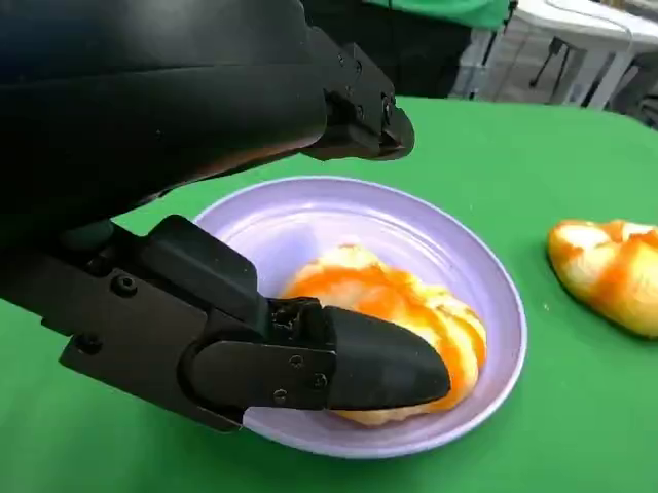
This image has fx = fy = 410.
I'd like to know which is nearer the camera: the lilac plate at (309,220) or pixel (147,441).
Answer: The nearer one is pixel (147,441).
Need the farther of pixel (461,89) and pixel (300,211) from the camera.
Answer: Pixel (461,89), I'd say.
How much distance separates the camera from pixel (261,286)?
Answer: Approximately 0.237 m.
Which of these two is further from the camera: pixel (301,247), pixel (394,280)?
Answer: Looks like pixel (301,247).
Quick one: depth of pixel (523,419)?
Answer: Close to 0.200 m.
